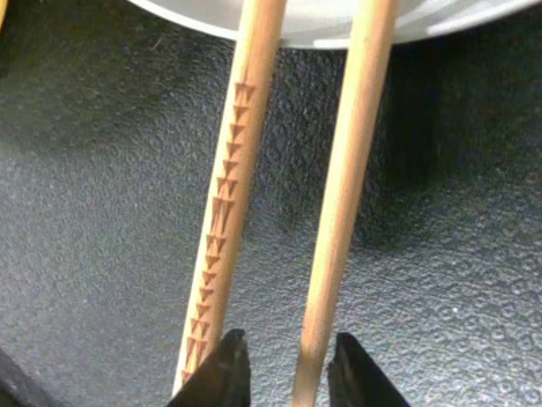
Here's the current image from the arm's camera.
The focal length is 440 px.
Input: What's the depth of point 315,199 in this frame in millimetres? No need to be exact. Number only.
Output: 117
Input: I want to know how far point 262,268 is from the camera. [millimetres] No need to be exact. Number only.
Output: 126
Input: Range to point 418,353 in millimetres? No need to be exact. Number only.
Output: 118
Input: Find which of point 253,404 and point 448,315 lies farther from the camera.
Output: point 253,404
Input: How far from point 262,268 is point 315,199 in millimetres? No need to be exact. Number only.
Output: 26
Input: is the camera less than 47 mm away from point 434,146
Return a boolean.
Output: false
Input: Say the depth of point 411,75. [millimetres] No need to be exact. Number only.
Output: 103
